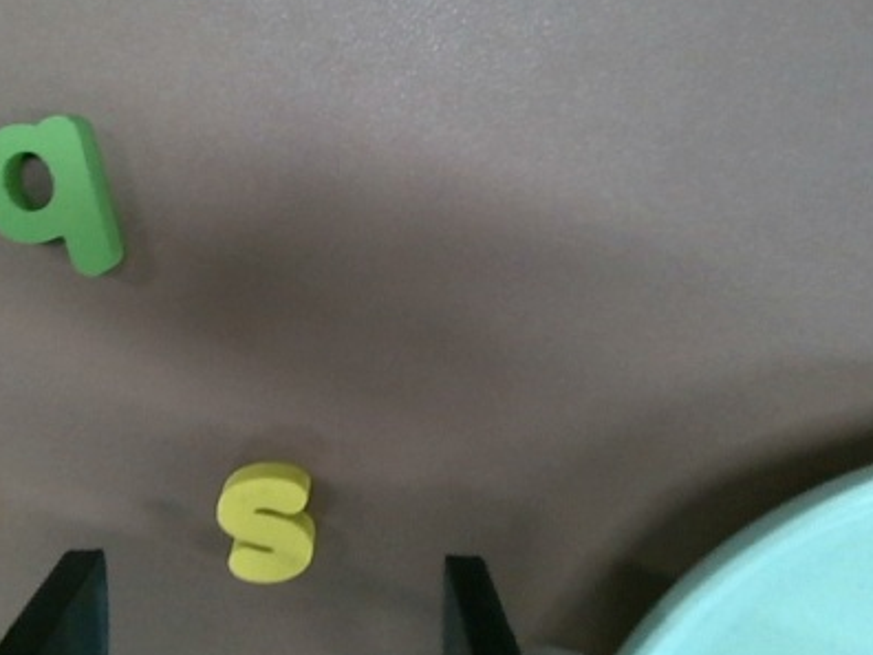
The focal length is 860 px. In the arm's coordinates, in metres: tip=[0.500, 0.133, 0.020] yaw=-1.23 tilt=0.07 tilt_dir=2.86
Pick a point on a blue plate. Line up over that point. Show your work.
Blue plate: pixel (871, 611)
Spot straight below the gripper: (288, 548)
Gap right in the image ≈ 0.126 m
Gap up in the image ≈ -0.016 m
Image right, in the arm's axes = (cos(yaw), sin(yaw)) = (cos(-1.23), sin(-1.23)) = (0.334, -0.942)
Image up, in the arm's axes = (-sin(yaw), cos(yaw)) = (0.942, 0.334)
Move = gap right × image right + gap up × image up = 0.126 × (0.334, -0.942) + (-0.016) × (0.942, 0.334) = (0.027, -0.124) m
Goal = tip + move = (0.500, 0.133) + (0.027, -0.124) = (0.527, 0.009) m
Length of the move = √(0.027² + (-0.124)²) = 0.127 m
Already lined up (within 0.02 m)? 0.127 ≥ 0.02, so no
